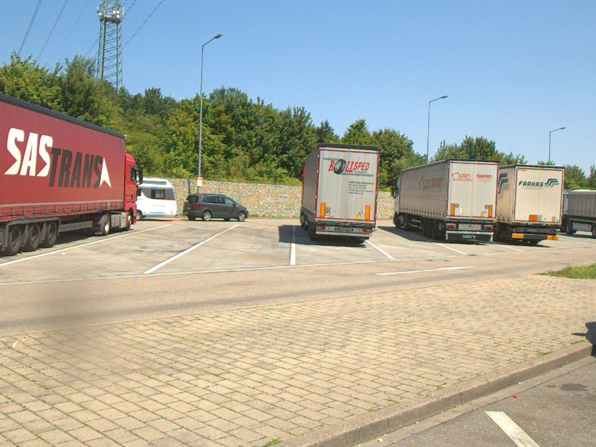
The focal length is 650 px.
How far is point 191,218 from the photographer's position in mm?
43534

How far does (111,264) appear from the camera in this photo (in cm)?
1705

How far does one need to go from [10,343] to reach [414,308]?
18.0 ft

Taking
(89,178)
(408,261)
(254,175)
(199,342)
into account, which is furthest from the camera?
(254,175)

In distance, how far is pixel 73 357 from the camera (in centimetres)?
605

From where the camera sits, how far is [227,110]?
5720 centimetres

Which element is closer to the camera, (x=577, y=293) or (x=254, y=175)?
(x=577, y=293)

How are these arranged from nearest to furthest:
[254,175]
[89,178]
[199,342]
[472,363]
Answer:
[472,363] → [199,342] → [89,178] → [254,175]

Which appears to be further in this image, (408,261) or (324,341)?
(408,261)

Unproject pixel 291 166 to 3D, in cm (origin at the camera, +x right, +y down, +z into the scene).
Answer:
(-57, -500, 5938)

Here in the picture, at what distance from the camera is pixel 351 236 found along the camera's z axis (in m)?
29.8

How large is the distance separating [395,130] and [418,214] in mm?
37880

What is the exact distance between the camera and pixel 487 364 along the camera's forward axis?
6.34 metres

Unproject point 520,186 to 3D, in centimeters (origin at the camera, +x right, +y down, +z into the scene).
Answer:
(1134, -178, 3295)

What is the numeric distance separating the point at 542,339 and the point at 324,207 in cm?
1917

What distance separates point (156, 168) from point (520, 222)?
89.3 feet

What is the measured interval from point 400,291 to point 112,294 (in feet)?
16.8

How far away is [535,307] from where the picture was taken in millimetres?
10034

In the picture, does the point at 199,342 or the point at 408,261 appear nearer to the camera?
the point at 199,342

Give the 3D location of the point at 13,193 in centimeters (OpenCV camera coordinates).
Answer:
(-755, -75, 1730)

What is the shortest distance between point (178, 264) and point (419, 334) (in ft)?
35.8

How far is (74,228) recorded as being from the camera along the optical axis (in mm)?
22472

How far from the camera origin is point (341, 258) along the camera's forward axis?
2150cm
